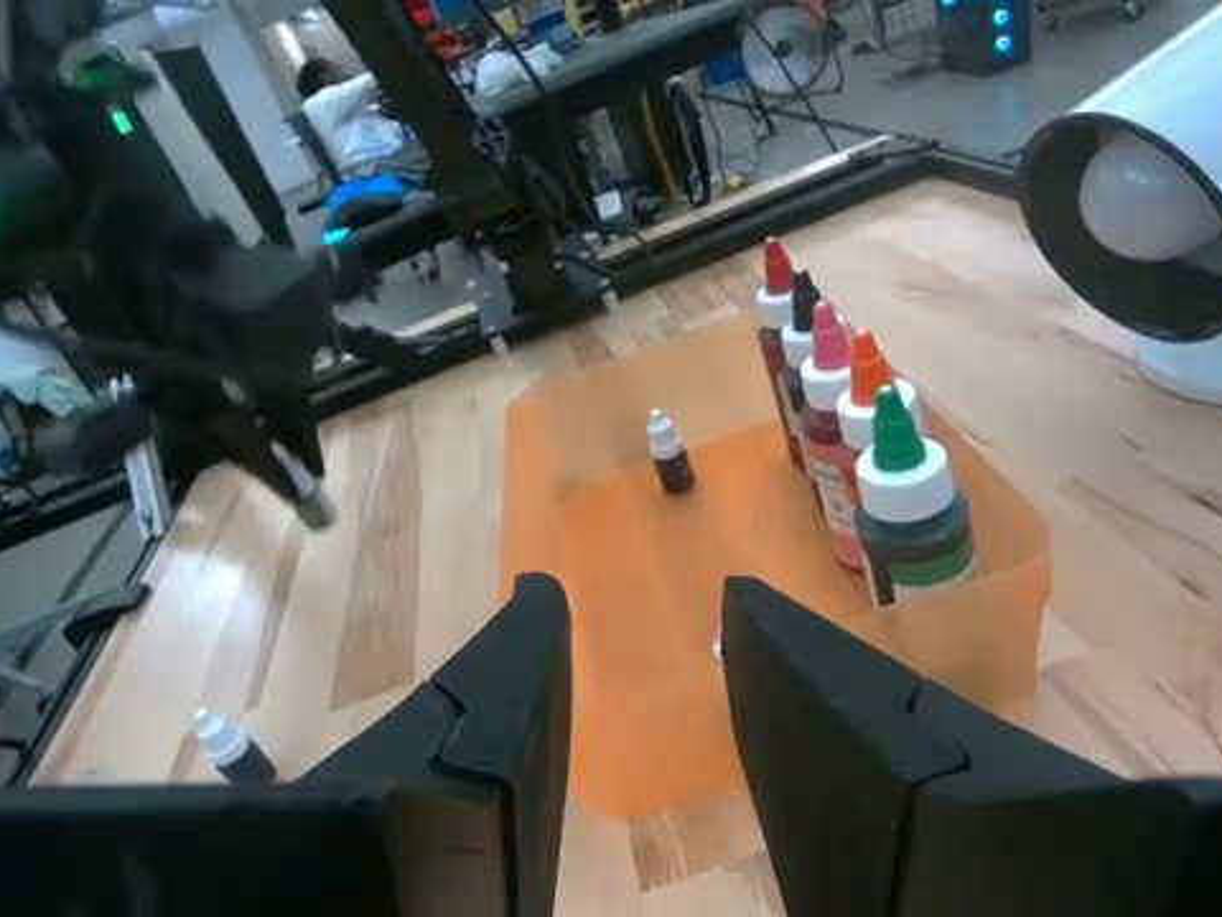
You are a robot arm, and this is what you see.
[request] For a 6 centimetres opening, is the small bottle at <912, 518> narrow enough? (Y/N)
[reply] Y
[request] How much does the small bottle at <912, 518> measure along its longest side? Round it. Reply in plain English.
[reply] Measured end to end, the small bottle at <912, 518> is approximately 6 centimetres.
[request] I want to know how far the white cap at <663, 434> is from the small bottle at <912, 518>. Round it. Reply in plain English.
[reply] The straight-line distance between the white cap at <663, 434> and the small bottle at <912, 518> is 20 centimetres.
